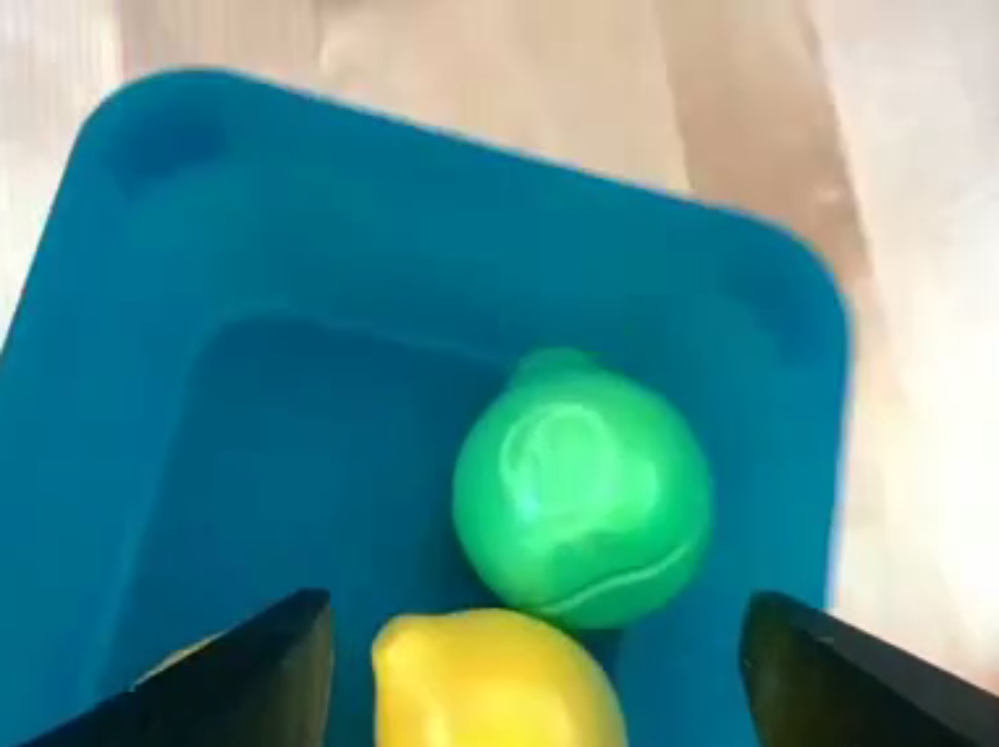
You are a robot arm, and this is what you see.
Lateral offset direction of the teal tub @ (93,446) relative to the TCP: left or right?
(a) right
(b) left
(b) left
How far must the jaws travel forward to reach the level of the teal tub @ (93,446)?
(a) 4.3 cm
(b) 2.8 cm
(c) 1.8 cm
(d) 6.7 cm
(a) 4.3 cm
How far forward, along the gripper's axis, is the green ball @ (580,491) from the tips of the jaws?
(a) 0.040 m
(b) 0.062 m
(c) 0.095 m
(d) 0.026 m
(a) 0.040 m
